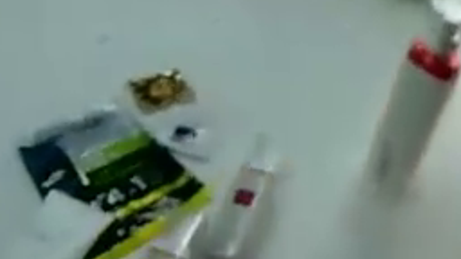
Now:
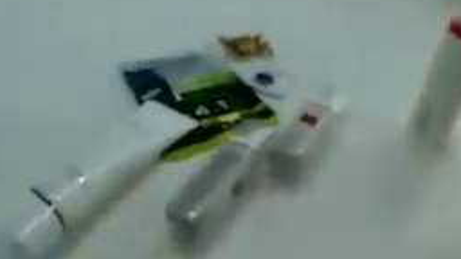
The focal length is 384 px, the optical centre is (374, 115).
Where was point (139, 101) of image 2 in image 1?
[41, 192]
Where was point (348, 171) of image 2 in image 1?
[301, 251]
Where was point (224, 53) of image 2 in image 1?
[135, 103]
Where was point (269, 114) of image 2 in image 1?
[194, 188]
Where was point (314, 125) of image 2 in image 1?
[250, 203]
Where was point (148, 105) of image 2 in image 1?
[52, 197]
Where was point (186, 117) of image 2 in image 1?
[97, 210]
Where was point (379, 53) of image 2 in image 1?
[314, 73]
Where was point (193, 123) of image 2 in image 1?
[106, 217]
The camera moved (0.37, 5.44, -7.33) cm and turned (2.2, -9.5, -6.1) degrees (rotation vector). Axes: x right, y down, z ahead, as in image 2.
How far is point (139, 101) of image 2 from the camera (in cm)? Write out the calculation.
In image 1: (41, 192)
Lens distortion: too large to triangulate
Estimated depth ≈ 31.2 cm
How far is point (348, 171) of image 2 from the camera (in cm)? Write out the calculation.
In image 1: (301, 251)
Lens distortion: too large to triangulate
Estimated depth ≈ 33.5 cm
